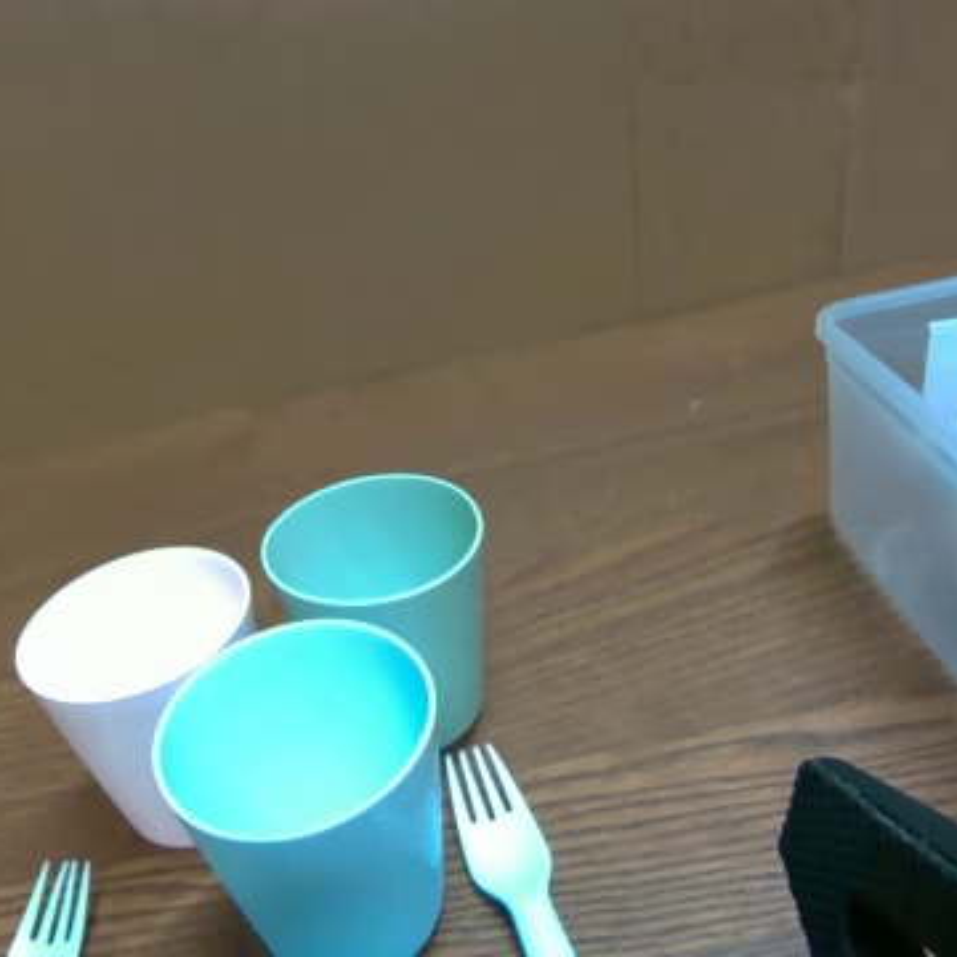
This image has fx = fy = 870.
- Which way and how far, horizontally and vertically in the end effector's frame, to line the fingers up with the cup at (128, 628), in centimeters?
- Shift 8.4 cm left and 10.7 cm down.
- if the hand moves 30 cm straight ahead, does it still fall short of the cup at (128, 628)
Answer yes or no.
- No
